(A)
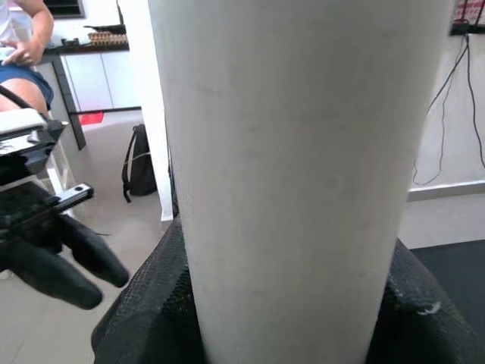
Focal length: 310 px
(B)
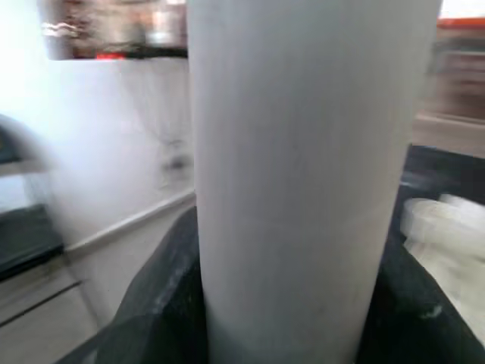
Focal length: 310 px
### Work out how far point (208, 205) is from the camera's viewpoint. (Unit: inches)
2.2

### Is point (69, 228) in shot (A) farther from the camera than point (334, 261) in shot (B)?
Yes

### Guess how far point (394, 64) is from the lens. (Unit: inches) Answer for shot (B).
1.9

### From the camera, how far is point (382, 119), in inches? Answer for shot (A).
1.8

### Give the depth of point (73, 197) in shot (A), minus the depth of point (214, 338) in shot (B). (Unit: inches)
7.6

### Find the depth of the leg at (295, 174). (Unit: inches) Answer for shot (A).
1.9

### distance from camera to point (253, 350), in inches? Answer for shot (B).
2.3

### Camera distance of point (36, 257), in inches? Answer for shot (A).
8.4

